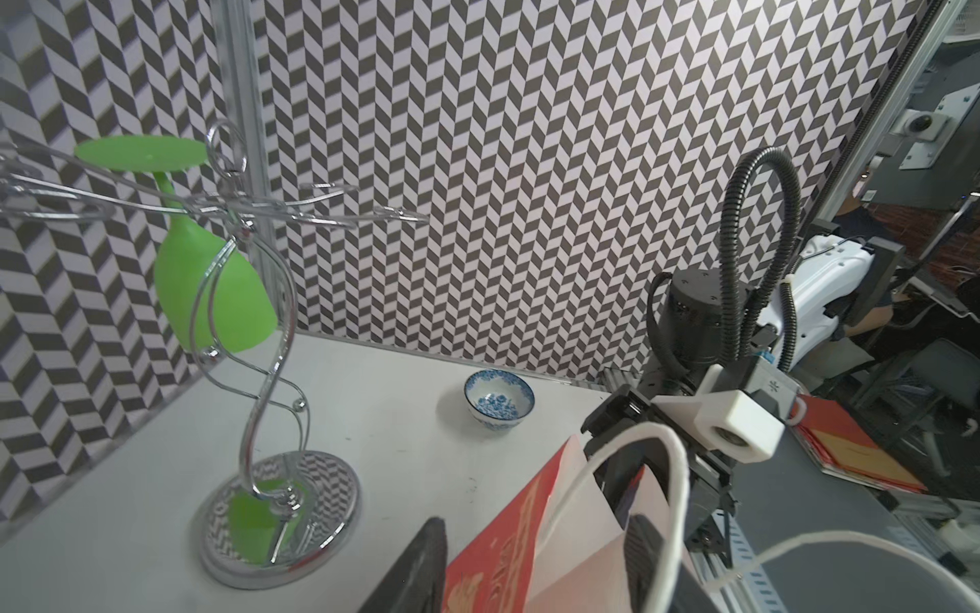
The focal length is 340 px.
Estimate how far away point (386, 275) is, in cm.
68.4
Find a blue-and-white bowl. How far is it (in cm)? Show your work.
Location: (498, 392)
Opposite edges: (470, 376), (523, 418)
Apparent size = √((523 − 470)² + (418 − 376)²) = 68 px
Physical size ≈ 11.2 cm
Depth = focal length × physical size ÷ apparent size = 340 × 11.2 ÷ 68 = 56.0 cm
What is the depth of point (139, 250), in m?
0.41
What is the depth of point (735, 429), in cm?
16.8
